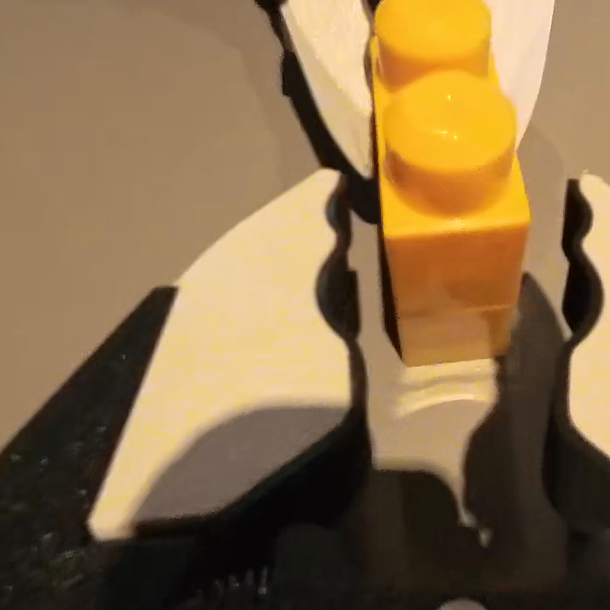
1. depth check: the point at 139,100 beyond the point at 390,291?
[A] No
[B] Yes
[B]
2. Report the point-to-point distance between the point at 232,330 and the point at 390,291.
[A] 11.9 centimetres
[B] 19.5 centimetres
[A]
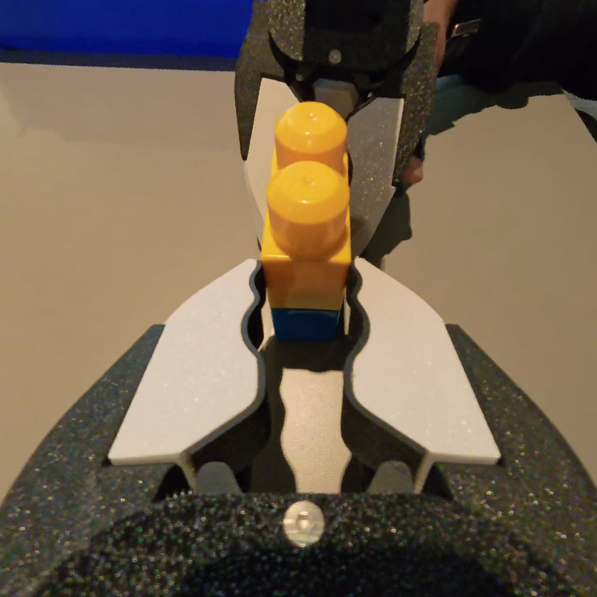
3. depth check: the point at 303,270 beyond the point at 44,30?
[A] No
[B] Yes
[A]
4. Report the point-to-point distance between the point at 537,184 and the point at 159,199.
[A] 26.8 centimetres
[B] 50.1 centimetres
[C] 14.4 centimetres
[A]
